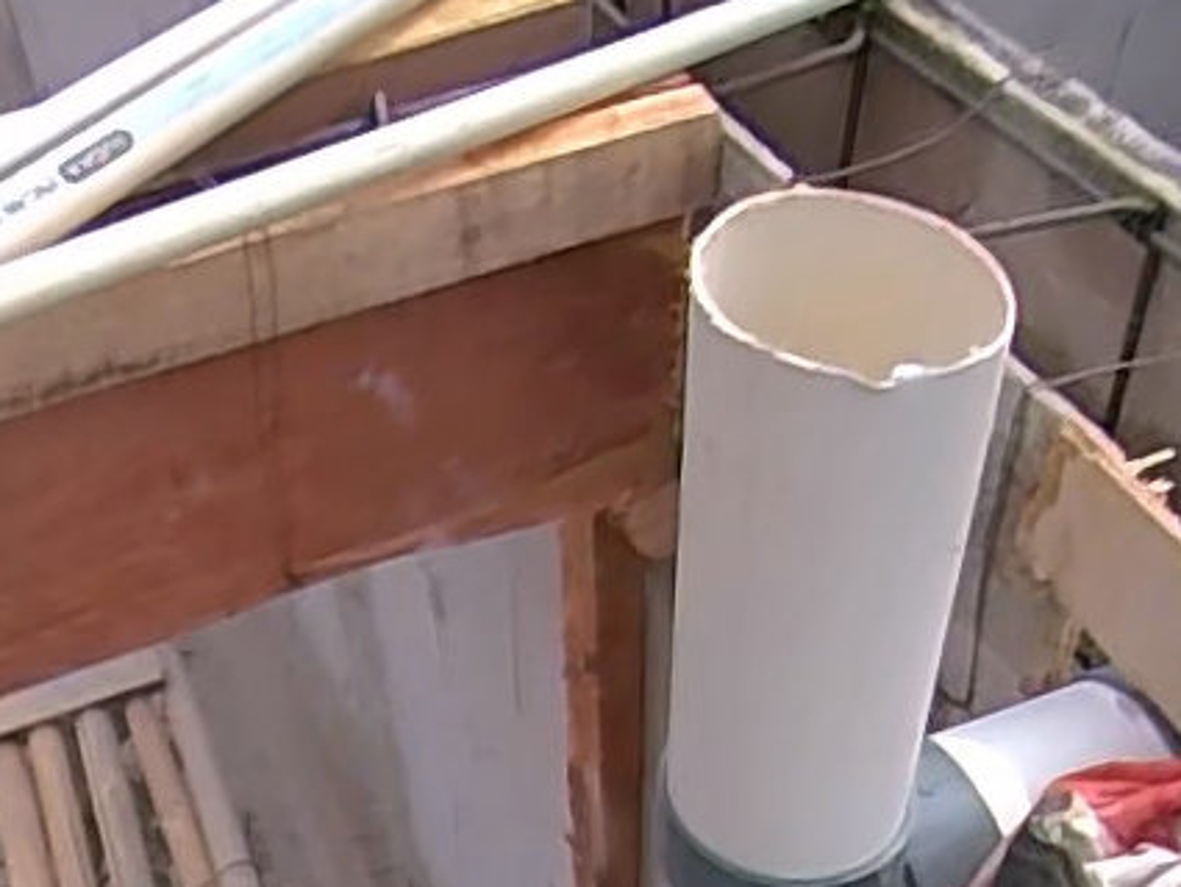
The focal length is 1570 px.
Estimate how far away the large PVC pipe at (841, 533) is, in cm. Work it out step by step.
Edges: (858, 191), (820, 880)
Physical span: about 19.8 cm
Apparent span = sqrt((858 - 820)^2 + (880 - 191)^2) = 690 px
Distance = focal length * physical span / apparent span = 1570 * 19.8 / 690 = 45.1 cm
